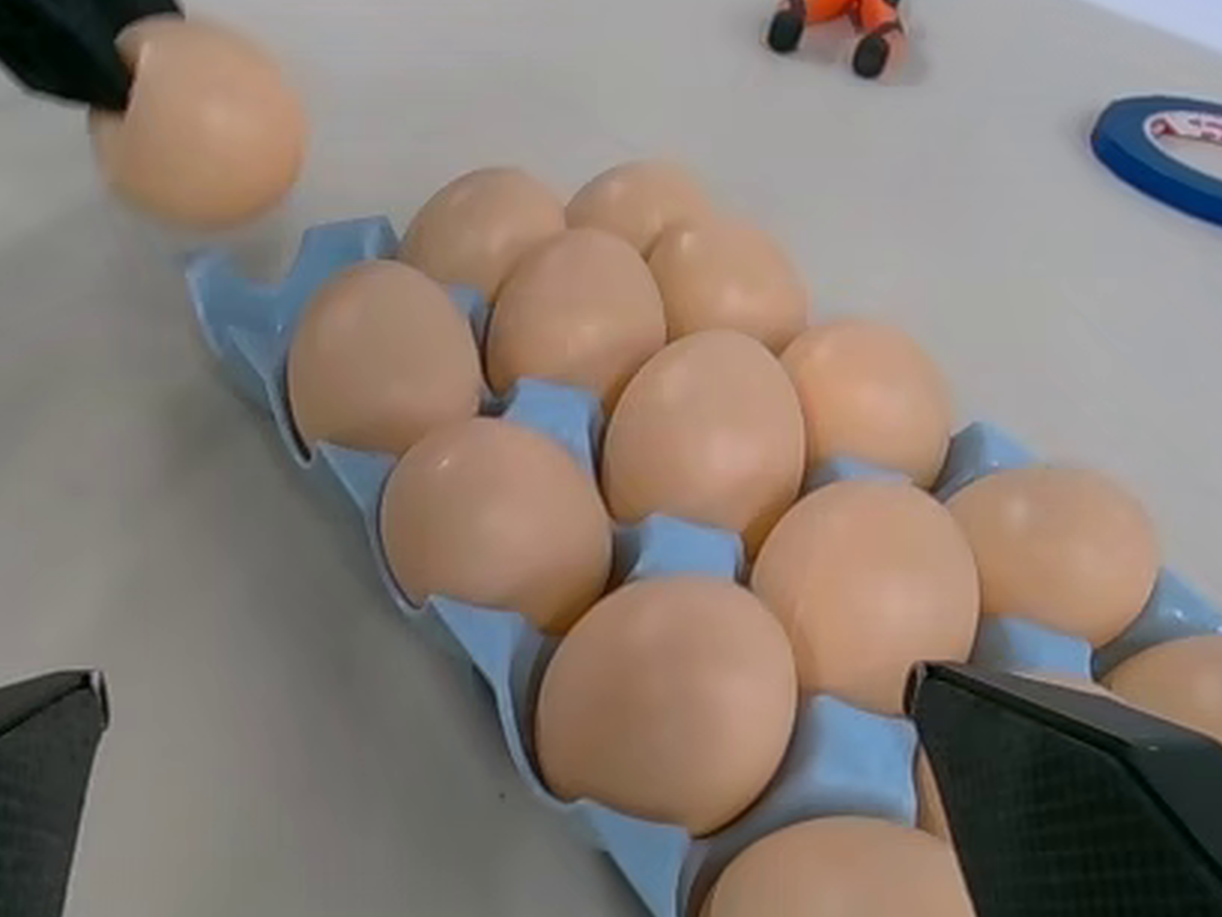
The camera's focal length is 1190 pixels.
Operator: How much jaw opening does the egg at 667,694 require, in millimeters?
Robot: I'd estimate 39 millimeters.
